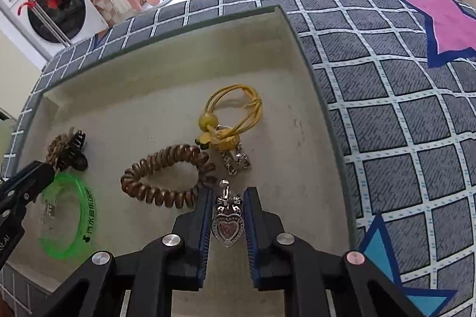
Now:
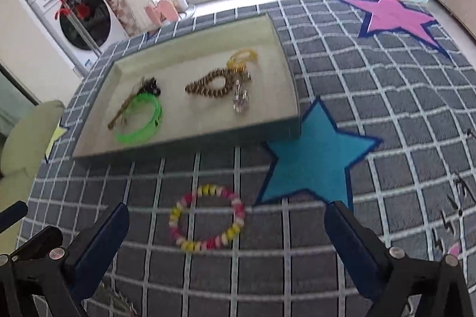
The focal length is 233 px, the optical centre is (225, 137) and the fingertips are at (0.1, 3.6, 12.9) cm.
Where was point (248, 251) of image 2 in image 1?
out of view
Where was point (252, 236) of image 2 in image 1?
out of view
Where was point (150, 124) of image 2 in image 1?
[77, 241]
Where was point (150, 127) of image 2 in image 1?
[78, 246]
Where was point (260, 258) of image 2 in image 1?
out of view
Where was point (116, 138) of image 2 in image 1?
[43, 248]
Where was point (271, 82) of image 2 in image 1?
[292, 173]
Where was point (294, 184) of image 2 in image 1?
out of view
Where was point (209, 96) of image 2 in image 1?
[166, 204]
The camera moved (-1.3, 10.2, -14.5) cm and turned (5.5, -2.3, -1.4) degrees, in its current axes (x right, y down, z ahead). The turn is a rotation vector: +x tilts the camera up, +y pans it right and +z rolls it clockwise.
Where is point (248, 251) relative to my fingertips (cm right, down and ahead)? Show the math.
Same point in image 1: out of view, so can't triangulate
Depth ≈ 17.6 cm
Right of the camera ≈ 1.9 cm
Down from the camera ≈ 9.4 cm
From the fingertips = (right, down, depth) - fingertips = (1.9, 9.4, 17.6) - (0.1, 3.6, 12.9) = (1.8, 5.8, 4.7) cm
Between the fingers? no
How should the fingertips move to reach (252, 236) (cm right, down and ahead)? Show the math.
Same point in image 1: out of view, so can't triangulate
Depth ≈ 18.3 cm
Right of the camera ≈ 2.2 cm
Down from the camera ≈ 8.3 cm
From the fingertips = (right, down, depth) - fingertips = (2.2, 8.3, 18.3) - (0.1, 3.6, 12.9) = (2.1, 4.7, 5.4) cm
Between the fingers? no
